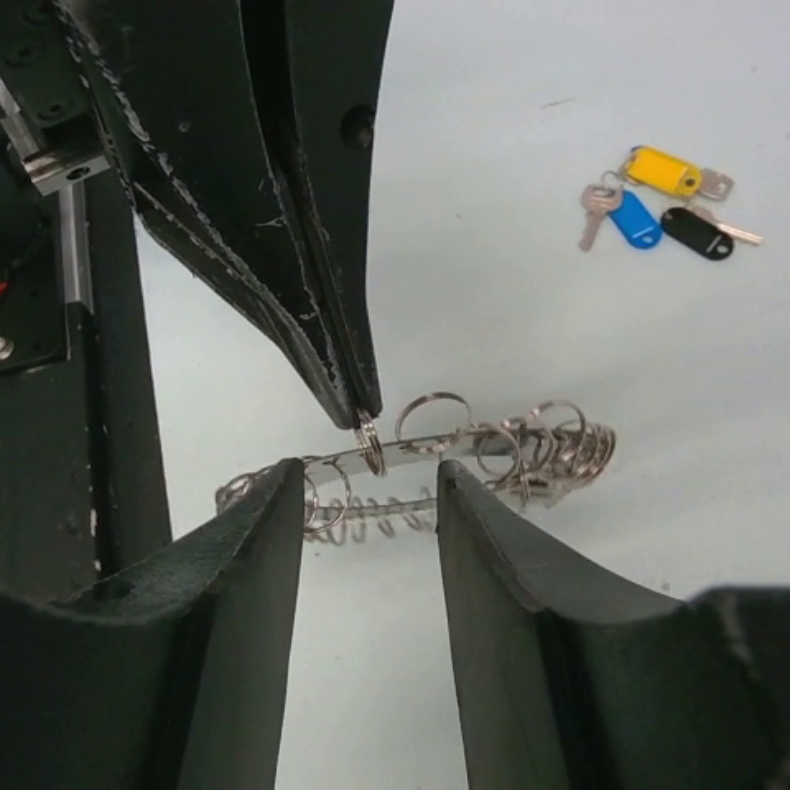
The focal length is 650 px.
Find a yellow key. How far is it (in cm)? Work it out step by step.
Location: (654, 168)
Edges: (630, 159), (699, 185)
Size in pixels = √((699 - 630)² + (185 - 159)²) = 74 px
True size ≈ 4.7 cm
Depth = focal length × true size / size in pixels = 650 × 4.7 / 74 = 41.3 cm
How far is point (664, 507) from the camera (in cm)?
34.3
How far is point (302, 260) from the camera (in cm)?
13.5
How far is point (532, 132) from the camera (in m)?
0.453
